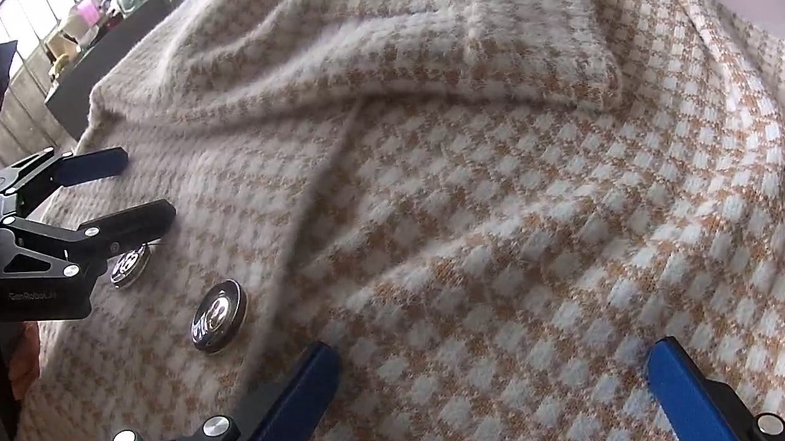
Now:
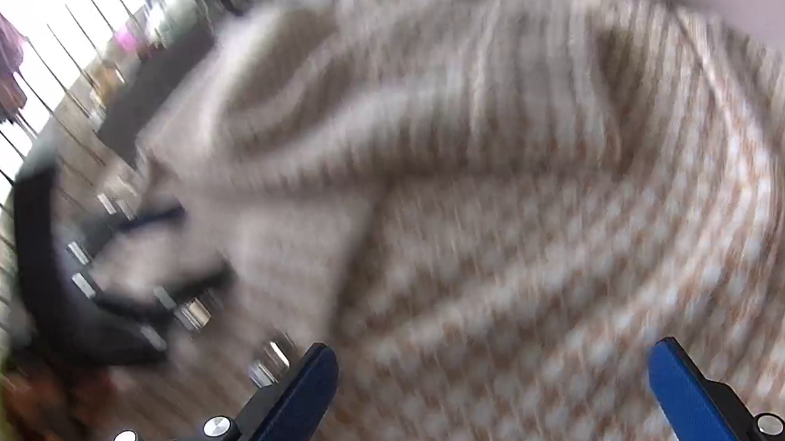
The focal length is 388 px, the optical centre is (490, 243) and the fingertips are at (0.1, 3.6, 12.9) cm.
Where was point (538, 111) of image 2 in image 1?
[536, 50]
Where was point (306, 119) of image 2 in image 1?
[276, 54]
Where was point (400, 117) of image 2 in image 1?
[385, 48]
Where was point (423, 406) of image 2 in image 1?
[405, 367]
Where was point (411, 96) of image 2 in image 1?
[398, 30]
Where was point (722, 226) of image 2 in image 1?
[733, 167]
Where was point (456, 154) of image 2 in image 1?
[445, 87]
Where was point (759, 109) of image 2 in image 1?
[755, 69]
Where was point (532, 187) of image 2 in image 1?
[527, 125]
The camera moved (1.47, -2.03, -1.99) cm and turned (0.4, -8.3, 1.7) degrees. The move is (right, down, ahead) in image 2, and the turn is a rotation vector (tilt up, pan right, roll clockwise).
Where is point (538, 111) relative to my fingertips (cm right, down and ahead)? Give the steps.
Match in image 1: (536, 50)
Lens distortion: too large to triangulate
Estimated depth ≈ 16.0 cm
Right of the camera ≈ 2.1 cm
Down from the camera ≈ -5.7 cm
Offset = (right, down, depth) − fingertips = (2.1, -5.7, 16.0) − (0.1, 3.6, 12.9) = (2.0, -9.3, 3.1) cm
If I closed now, would that point be between the fingertips? no
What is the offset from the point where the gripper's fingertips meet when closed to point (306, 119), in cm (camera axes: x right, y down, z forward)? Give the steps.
Match in image 1: (276, 54)
Lens distortion: too large to triangulate
Estimated depth ≈ 18.6 cm
Right of the camera ≈ -10.0 cm
Down from the camera ≈ -6.7 cm
Offset = (right, down, depth) − fingertips = (-10.0, -6.7, 18.6) − (0.1, 3.6, 12.9) = (-10.1, -10.3, 5.7) cm
If I closed now, would that point be between the fingertips? no
